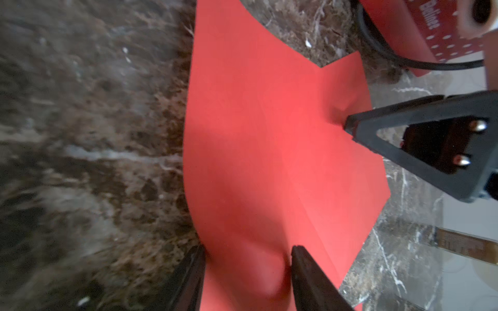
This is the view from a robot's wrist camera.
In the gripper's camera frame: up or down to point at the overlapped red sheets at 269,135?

up

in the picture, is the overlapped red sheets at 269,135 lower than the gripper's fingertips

no

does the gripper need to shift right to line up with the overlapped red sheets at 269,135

yes

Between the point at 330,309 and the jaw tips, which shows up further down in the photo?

the point at 330,309

